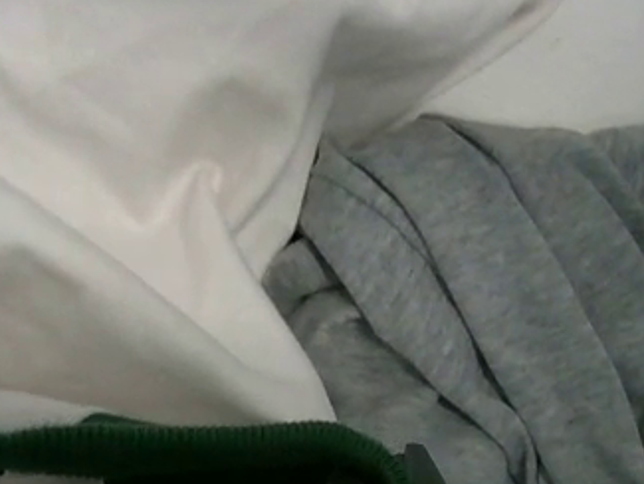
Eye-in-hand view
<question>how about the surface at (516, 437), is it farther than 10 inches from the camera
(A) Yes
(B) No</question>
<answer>B</answer>
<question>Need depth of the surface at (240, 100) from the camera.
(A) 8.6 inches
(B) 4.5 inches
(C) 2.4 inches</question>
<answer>A</answer>
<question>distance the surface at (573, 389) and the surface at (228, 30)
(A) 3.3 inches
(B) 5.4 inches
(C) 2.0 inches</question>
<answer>B</answer>
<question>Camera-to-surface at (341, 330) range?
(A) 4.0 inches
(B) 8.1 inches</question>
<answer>B</answer>
